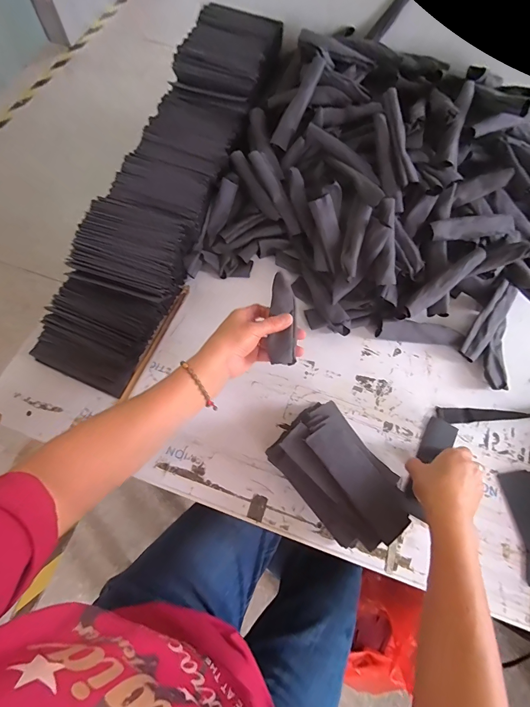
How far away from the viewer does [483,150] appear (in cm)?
60.8

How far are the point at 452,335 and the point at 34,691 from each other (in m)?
0.611

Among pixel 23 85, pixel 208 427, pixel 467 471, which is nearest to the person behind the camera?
pixel 467 471

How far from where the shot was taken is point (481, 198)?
0.593 meters

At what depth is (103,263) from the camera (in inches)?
19.97

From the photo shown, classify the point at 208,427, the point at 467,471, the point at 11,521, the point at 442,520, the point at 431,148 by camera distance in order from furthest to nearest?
the point at 431,148 → the point at 208,427 → the point at 467,471 → the point at 442,520 → the point at 11,521

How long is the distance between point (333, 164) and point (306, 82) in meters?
0.152

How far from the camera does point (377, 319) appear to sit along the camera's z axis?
0.573 metres

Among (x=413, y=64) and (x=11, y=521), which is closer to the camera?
(x=11, y=521)

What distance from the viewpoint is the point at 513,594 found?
17.63 inches

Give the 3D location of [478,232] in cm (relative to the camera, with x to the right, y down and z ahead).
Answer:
(36.3, -20.6, 58.3)

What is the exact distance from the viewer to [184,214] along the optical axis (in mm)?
551

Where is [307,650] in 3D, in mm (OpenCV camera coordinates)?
(64, 448, 516)

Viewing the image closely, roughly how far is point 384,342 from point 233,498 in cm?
34.8

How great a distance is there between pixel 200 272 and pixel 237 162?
205 millimetres

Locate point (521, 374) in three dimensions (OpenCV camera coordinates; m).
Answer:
(0.434, 0.035, 0.579)

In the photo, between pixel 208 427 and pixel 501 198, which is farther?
pixel 501 198

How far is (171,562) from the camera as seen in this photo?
516mm

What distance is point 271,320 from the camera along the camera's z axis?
0.455 metres

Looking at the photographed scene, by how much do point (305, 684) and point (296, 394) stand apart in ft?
1.331

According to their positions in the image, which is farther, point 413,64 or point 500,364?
point 413,64

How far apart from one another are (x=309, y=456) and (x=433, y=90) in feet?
2.177

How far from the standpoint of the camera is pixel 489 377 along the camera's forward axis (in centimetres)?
54.7
